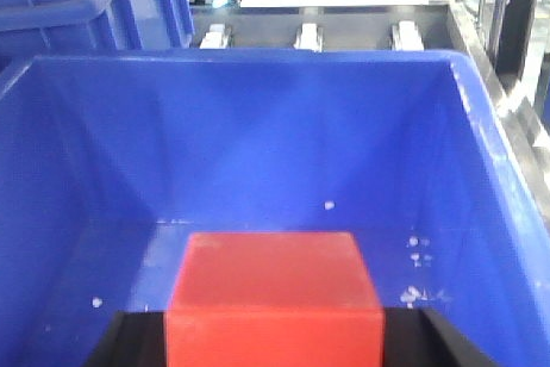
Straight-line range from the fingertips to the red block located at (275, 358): 2.3 cm.
